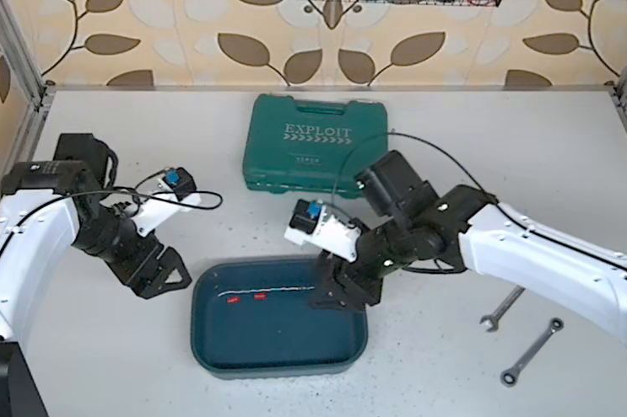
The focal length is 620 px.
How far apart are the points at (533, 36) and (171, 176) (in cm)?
75.0
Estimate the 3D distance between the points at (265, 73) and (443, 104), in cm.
35.5
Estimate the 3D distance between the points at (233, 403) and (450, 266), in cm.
39.7
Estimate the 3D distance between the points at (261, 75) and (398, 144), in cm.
31.1
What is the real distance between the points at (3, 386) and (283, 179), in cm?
66.0
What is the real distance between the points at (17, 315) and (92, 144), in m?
0.271
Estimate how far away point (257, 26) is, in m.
1.138
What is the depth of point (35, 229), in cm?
54.7
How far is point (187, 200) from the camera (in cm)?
77.5
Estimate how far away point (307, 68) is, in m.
1.228
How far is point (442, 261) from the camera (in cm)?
65.3
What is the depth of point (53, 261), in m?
0.559
